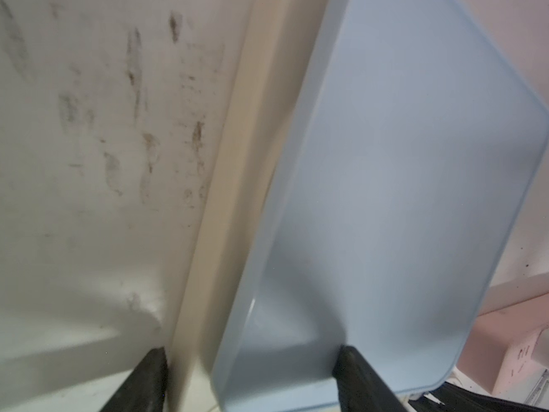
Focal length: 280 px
From the hand's current position, the pink power strip at (497, 362) is to the right.
The axial distance from the jaws to the pink power strip at (497, 362) is 6.2 cm.
According to the wrist camera, the pink power strip at (497, 362) sits relative to the claw's center line at 8.9 cm down.
